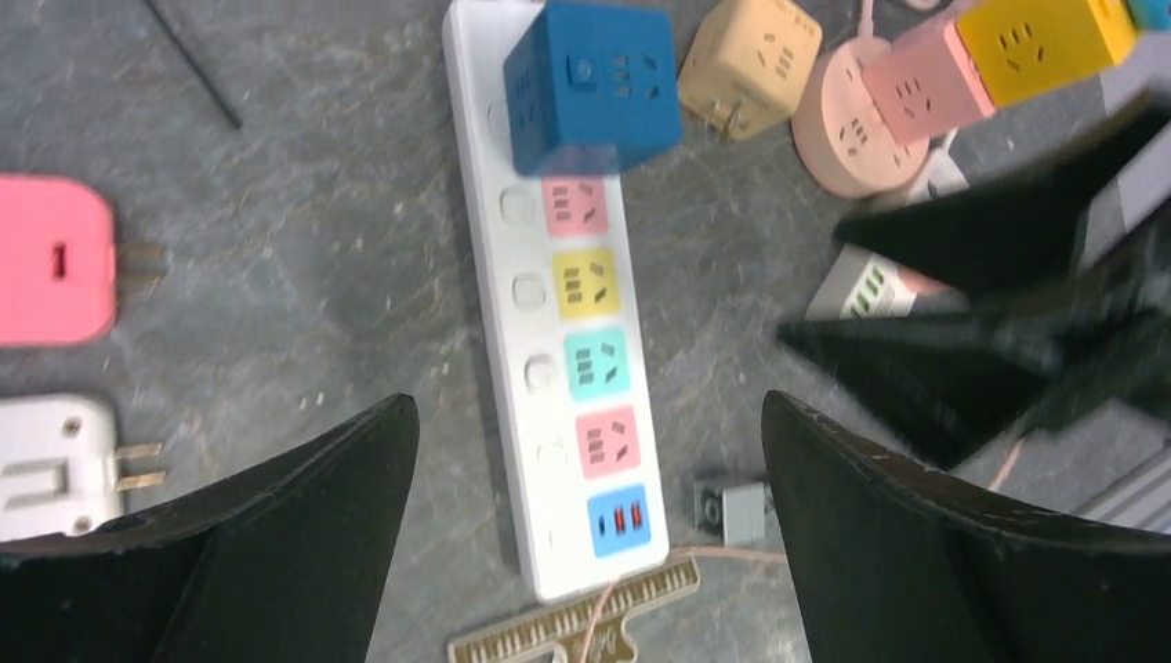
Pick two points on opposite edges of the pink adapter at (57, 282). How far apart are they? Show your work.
Actual size ~ 6.6 cm
Opposite edges: (57, 178), (57, 346)
Size in the image = 346 - 178 = 168 px
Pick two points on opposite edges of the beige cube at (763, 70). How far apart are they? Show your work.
Actual size ~ 6.8 cm
Opposite edges: (695, 41), (804, 88)
Size in the image = sqrt((804 - 695)**2 + (88 - 41)**2) = 119 px
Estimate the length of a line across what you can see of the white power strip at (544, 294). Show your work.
Actual size ~ 8.0 cm
Opposite edges: (481, 304), (632, 282)
Size in the image = sqrt((632 - 481)**2 + (304 - 282)**2) = 153 px
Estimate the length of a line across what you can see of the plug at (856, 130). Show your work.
Actual size ~ 9.5 cm
Opposite edges: (826, 54), (880, 191)
Size in the image = sqrt((880 - 826)**2 + (191 - 54)**2) = 147 px
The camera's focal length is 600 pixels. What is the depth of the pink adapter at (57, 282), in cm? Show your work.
Distance from the camera = focal length * actual size / size in the image = 600 * 6.6 / 168 = 23.6 cm
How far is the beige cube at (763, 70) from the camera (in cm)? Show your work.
Distance from the camera = focal length * actual size / size in the image = 600 * 6.8 / 119 = 34.3 cm
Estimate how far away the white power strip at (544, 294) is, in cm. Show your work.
Distance from the camera = focal length * actual size / size in the image = 600 * 8.0 / 153 = 31.4 cm
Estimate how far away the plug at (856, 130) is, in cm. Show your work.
Distance from the camera = focal length * actual size / size in the image = 600 * 9.5 / 147 = 38.8 cm
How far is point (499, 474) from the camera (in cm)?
31.9
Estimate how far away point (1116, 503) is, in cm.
54.8
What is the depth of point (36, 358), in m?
0.24
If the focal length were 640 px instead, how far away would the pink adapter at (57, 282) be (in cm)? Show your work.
Distance from the camera = focal length * actual size / size in the image = 640 * 6.6 / 168 = 25.1 cm
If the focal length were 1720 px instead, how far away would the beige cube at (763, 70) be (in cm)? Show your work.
Distance from the camera = focal length * actual size / size in the image = 1720 * 6.8 / 119 = 98.3 cm
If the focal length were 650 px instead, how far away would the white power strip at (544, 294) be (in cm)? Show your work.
Distance from the camera = focal length * actual size / size in the image = 650 * 8.0 / 153 = 34.0 cm
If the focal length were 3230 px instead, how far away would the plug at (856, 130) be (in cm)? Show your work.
Distance from the camera = focal length * actual size / size in the image = 3230 * 9.5 / 147 = 208.7 cm
